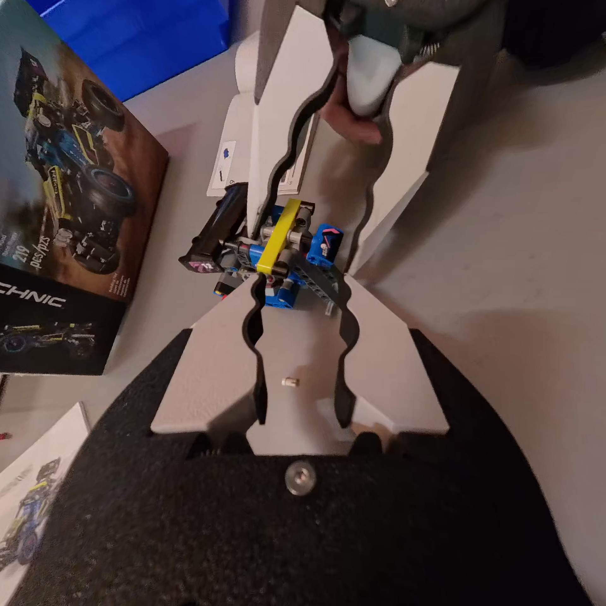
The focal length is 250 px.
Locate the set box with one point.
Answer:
[65, 197]

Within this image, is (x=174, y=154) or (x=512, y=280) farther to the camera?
(x=174, y=154)

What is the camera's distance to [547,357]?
0.460 ft

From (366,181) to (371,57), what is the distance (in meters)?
0.09

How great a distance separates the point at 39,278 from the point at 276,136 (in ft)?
0.65

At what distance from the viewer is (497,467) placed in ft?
0.18

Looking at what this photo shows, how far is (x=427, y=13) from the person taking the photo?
0.10 metres

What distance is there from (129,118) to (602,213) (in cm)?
39.1

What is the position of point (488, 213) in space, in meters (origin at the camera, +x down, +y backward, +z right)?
(-0.061, -0.173, 0.126)

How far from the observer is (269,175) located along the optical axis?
13.1 cm

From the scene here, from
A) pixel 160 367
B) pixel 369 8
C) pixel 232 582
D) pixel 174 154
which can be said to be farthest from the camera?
pixel 174 154

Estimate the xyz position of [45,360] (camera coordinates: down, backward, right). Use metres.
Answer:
(0.043, -0.191, -0.193)

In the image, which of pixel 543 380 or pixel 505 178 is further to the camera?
pixel 505 178

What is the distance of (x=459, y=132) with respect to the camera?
0.20m

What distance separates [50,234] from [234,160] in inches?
6.60

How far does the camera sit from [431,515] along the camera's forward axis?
4.5cm

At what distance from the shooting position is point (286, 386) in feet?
0.59

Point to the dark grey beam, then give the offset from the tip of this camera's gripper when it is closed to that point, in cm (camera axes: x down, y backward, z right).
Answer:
(314, 275), offset (-0.1, 0.4, 0.7)

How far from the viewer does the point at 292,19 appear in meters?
0.11
